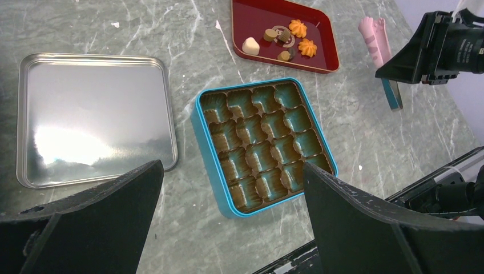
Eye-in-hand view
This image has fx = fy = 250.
**Before the grasp: does the teal tin seen at (x=259, y=134) fit within a 40 centimeters grip aperture? Return JSON.**
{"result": true}

**Distance between the red tray seen at (x=259, y=15) and the teal tin seen at (x=259, y=134) please
Give it in centimetres. Return JSON.**
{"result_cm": 28.2}

**Identify whichever of the red tray seen at (x=259, y=15) and the teal tin seen at (x=259, y=134) lies farther from the camera. Return JSON.**
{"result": "red tray"}

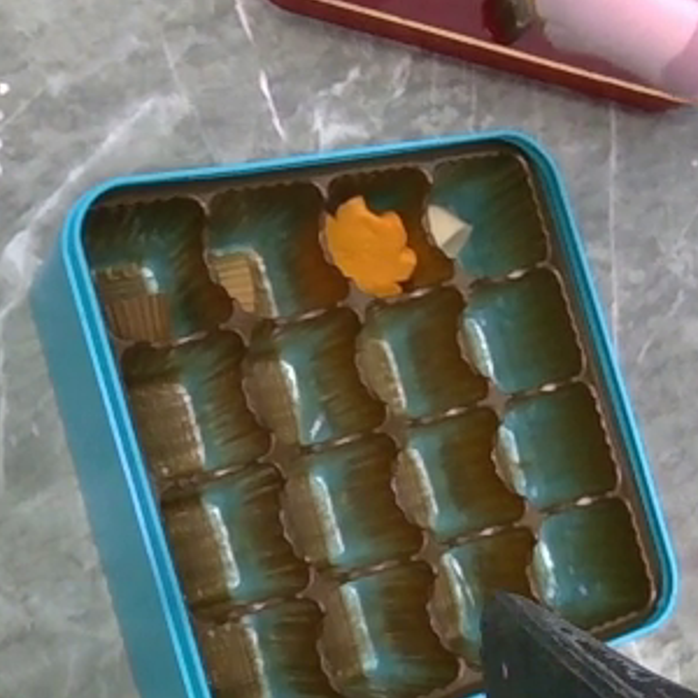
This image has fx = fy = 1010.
**Before the grasp: does the orange flower-shaped cookie seen at (x=368, y=250) fit within a 5 centimeters grip aperture? Return JSON.**
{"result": true}

**Distance between the orange flower-shaped cookie seen at (x=368, y=250) and the teal tin seen at (x=361, y=454) please
Give it in centimetres. Return JSON.**
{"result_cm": 7.2}

